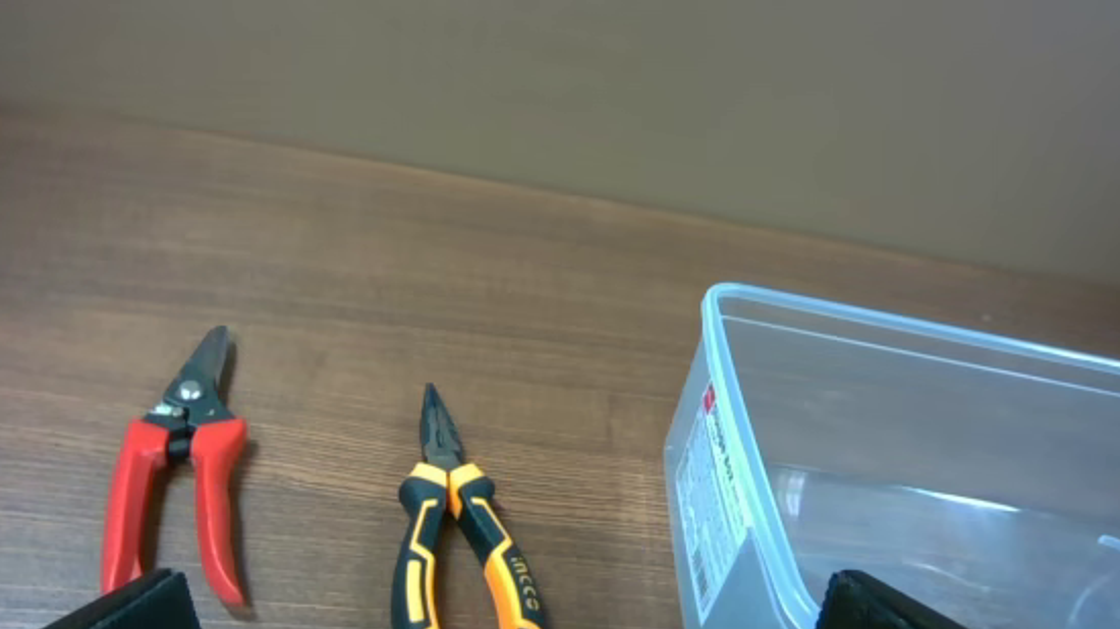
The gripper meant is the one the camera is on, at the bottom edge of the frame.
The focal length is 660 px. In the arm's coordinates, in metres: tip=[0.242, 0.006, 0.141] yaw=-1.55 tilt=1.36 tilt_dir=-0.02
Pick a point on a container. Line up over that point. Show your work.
Container: at (929, 454)
Where the gripper would land: below the image
Offset right in the image ~ 0.248 m
Offset up in the image ~ 0.192 m
Image right, in the arm's axes = (cos(yaw), sin(yaw)) = (cos(-1.55), sin(-1.55)) = (0.021, -1.000)
Image up, in the arm's axes = (-sin(yaw), cos(yaw)) = (1.000, 0.021)
Move = offset right * image right + offset up * image up = 0.248 * (0.021, -1.000) + 0.192 * (1.000, 0.021) = (0.197, -0.244) m
Target = tip + move = (0.242, 0.006) + (0.197, -0.244) = (0.439, -0.238) m
Distance to move = sqrt(0.197**2 + (-0.244)**2) = 0.314 m
Lined up before the move (within 0.02 m)? 0.314 >= 0.02, so no
